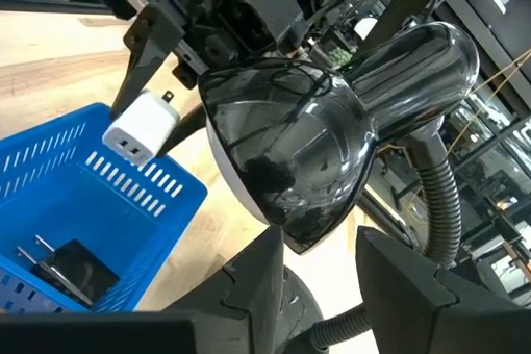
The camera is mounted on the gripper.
Query: how far should the hand go to the side and up or down to be in front of the dark adapter
Measure in millimeters. Leave out the unit. Use signs: + is right and down.
Result: -154, 75
Query: How far is the blue basket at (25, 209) from my fingertips (millimeters)? Leave out the unit.
Result: 229
Query: Give me the range from the camera to the dark adapter. Measure in millimeters. Leave out the unit.
Result: 219
